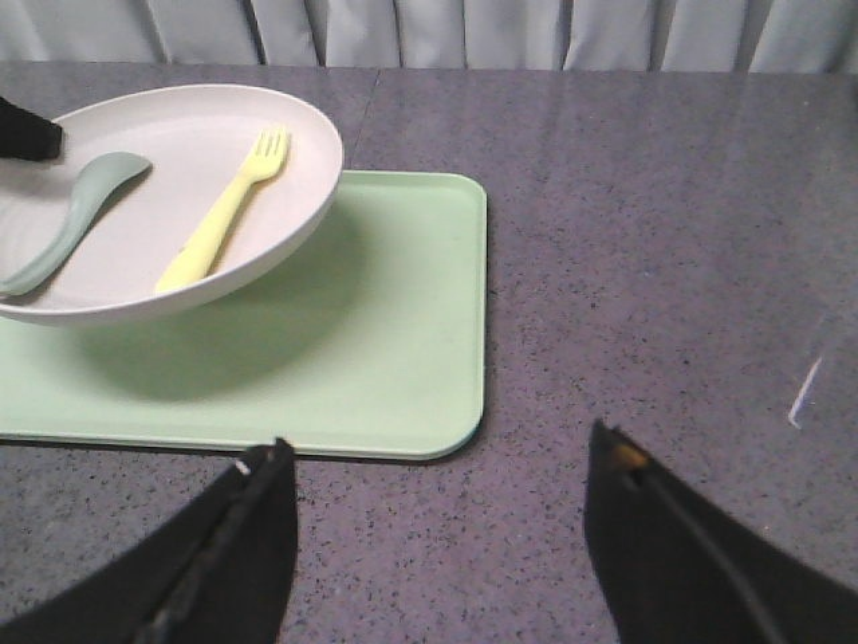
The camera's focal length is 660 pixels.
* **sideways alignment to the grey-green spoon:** left by 21 centimetres
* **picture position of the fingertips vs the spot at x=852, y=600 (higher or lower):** higher
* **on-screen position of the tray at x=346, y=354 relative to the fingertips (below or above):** above
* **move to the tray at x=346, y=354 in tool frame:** left by 5 centimetres, down by 9 centimetres, forward by 26 centimetres
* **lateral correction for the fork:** left
